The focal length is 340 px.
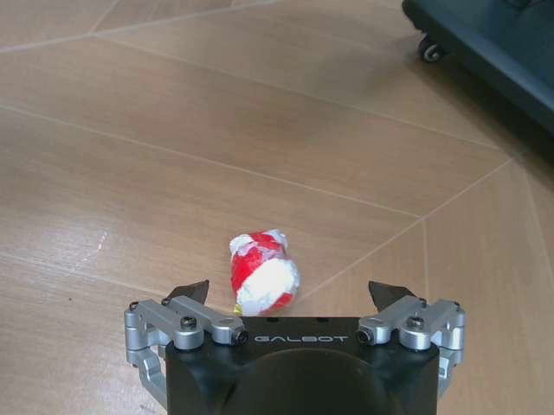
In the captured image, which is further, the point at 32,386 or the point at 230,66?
the point at 230,66

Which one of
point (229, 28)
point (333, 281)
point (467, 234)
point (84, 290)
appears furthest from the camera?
point (229, 28)

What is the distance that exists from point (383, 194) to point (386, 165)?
0.142 feet

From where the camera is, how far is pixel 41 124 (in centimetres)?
33.8

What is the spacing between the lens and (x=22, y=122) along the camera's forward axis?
336 mm

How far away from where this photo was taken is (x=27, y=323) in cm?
25.0

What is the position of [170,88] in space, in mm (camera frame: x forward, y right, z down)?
(392, -120, -142)

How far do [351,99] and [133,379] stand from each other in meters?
0.386

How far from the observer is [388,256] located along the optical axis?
1.082ft

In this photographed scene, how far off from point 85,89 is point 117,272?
0.221 metres

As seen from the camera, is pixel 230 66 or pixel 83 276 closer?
pixel 83 276

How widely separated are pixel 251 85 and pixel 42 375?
35.5 cm

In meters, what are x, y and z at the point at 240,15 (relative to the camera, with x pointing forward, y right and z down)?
(0.489, -0.048, -0.283)

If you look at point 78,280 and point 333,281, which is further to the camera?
point 333,281

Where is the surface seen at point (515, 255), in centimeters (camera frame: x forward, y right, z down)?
(35.5, 25.6, 4.8)

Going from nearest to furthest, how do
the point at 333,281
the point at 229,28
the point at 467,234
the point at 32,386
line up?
the point at 32,386
the point at 333,281
the point at 467,234
the point at 229,28

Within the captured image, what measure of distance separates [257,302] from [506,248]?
0.284 m

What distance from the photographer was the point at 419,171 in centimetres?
39.3

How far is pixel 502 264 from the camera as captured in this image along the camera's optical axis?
0.347 meters

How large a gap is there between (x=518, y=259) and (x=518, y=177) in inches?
4.74

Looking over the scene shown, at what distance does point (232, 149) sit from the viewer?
14.31 inches

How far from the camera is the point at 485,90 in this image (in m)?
0.496

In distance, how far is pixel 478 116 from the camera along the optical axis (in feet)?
1.519
